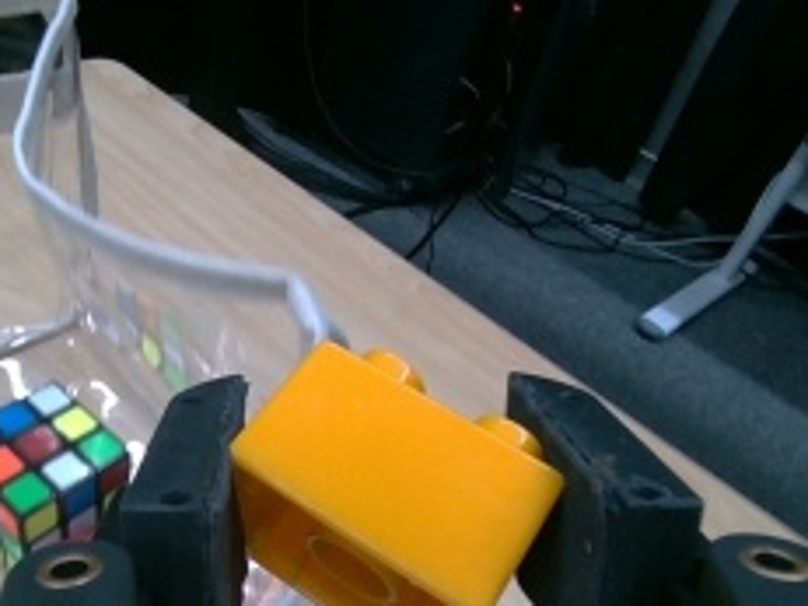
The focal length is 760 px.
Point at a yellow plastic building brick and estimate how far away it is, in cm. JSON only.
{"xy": [400, 495], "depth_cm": 8.2}
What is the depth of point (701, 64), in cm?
193.4
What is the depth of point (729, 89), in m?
1.79
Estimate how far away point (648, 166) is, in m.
2.13
